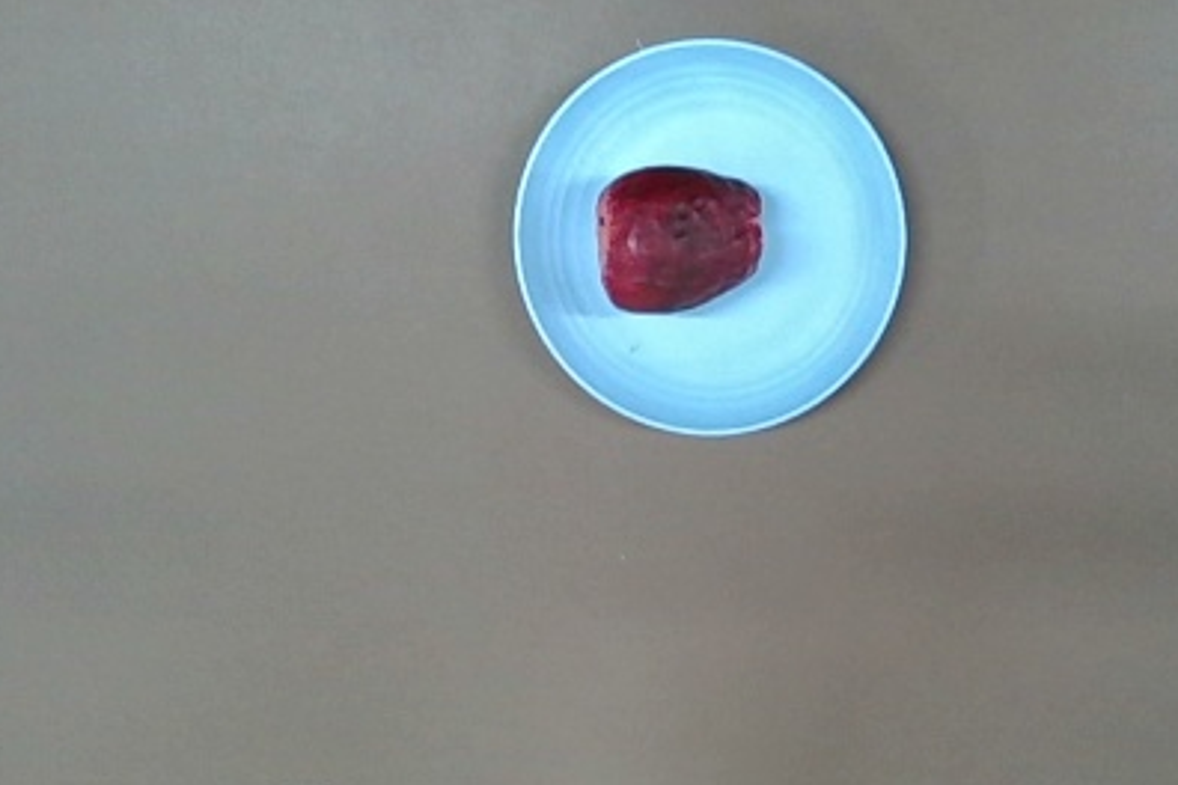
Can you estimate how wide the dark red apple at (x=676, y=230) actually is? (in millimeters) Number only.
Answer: 79
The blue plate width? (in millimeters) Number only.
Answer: 200
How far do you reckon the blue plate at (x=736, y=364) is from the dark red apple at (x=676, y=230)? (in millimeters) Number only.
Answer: 98
